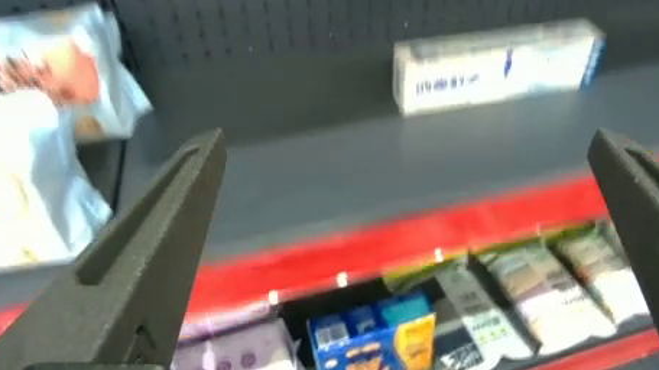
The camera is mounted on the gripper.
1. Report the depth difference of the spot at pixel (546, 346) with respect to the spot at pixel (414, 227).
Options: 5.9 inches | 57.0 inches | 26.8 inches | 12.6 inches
12.6 inches
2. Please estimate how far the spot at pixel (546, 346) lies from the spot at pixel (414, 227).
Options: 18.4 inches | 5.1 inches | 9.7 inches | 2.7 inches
18.4 inches
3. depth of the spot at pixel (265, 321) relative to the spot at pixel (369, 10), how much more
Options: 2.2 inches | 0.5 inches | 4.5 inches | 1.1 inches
4.5 inches
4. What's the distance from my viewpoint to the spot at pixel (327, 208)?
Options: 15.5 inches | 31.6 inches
15.5 inches
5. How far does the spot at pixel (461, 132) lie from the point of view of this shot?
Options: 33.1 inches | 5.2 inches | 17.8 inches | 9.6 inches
17.8 inches
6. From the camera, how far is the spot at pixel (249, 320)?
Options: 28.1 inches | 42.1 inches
28.1 inches
